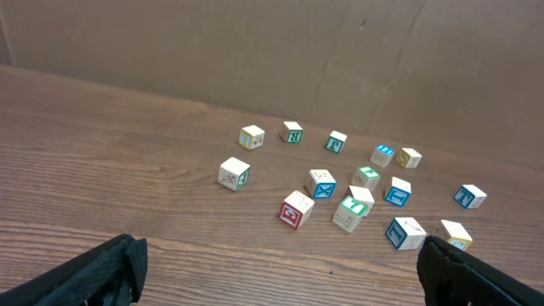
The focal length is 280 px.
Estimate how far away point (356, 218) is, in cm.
34.5
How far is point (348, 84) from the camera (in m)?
0.60
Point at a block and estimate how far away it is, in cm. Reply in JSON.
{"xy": [405, 233], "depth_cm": 33.8}
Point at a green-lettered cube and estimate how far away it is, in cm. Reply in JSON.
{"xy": [365, 178], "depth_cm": 43.2}
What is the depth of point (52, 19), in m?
0.53
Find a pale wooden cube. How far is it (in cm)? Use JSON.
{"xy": [252, 134], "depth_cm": 45.8}
